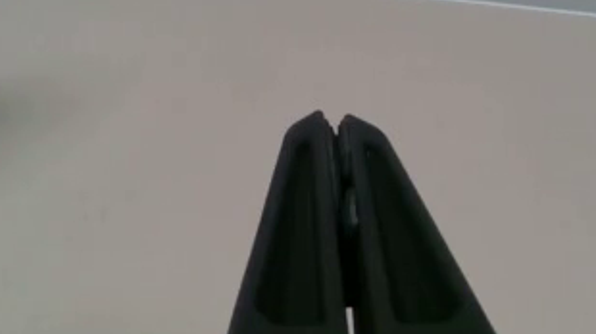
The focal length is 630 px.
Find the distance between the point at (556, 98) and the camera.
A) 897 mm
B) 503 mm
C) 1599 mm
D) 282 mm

B

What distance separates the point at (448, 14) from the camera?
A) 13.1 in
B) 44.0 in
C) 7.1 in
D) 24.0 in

D

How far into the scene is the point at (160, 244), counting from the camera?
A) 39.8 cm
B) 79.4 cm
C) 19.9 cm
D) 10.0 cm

A

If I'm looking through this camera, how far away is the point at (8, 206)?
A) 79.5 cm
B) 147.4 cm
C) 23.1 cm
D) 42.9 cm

D

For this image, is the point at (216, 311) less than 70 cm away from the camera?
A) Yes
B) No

A

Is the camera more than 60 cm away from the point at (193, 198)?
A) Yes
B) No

B

